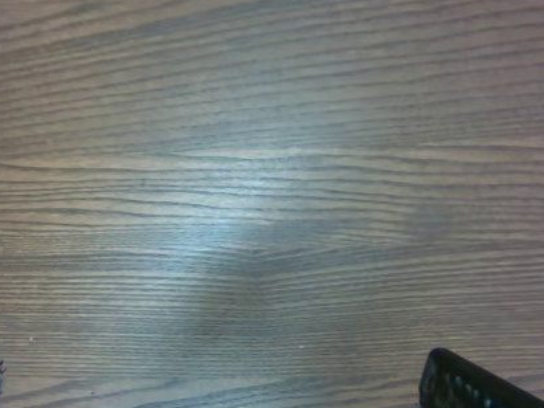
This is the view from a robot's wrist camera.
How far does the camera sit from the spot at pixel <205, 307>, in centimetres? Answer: 30.3 cm.
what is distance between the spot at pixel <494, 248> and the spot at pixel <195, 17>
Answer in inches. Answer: 10.7 in.
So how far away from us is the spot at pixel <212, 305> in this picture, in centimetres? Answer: 30.3 cm.
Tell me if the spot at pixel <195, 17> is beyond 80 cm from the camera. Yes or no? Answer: No.
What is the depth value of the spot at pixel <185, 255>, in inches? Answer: 12.0 in.
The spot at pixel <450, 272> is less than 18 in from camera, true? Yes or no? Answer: Yes.
